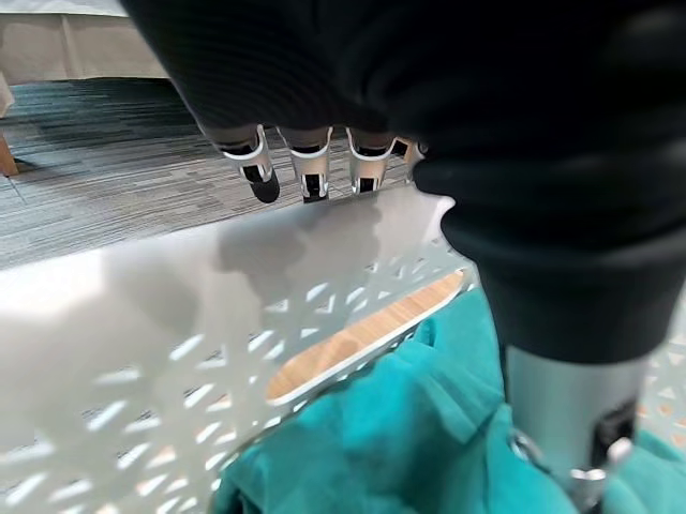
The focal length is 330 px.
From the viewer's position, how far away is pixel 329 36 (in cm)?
5.4

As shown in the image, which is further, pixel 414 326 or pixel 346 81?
pixel 414 326

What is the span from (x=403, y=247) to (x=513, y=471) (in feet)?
0.279

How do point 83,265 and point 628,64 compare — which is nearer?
point 628,64

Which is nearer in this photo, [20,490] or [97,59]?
[20,490]

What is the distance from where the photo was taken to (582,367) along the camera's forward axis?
0.060 metres

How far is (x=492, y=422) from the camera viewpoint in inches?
5.06

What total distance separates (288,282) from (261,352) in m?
0.029

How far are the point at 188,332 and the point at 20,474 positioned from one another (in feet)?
0.175

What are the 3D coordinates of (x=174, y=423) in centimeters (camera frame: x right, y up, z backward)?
(-5.6, -4.6, -10.5)

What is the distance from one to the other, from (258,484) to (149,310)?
0.276 ft

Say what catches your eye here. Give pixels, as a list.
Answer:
- wall (161, 322)
- teal cloth (408, 429)

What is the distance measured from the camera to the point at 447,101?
0.051 metres

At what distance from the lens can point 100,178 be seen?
0.952 meters

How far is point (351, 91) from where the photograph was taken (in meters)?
0.065

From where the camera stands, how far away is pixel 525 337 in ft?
0.207

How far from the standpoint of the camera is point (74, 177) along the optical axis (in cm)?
92.8

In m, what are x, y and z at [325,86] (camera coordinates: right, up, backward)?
(-0.005, 0.039, -0.068)
